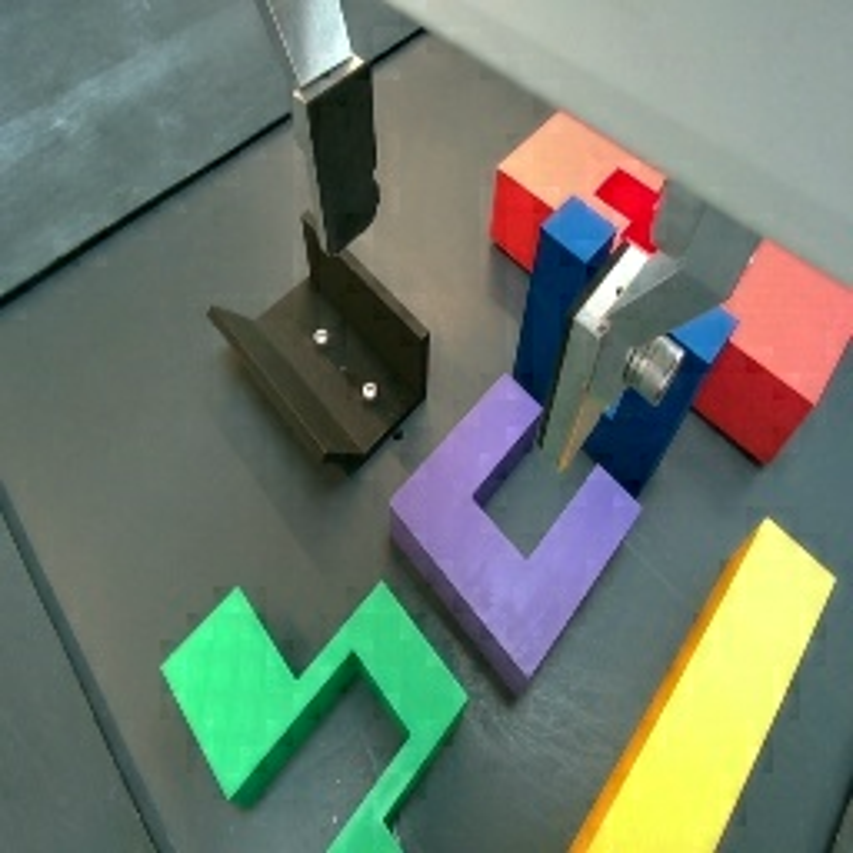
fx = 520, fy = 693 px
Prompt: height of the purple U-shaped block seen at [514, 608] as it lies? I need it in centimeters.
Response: 3.0 centimeters

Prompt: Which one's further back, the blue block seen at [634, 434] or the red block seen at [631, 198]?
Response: The red block

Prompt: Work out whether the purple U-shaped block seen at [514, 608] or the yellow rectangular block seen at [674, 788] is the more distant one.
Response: The purple U-shaped block

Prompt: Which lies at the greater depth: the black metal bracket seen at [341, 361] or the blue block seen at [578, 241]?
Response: The black metal bracket

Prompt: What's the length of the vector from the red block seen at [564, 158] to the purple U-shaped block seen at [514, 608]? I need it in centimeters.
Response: 25.6 centimeters

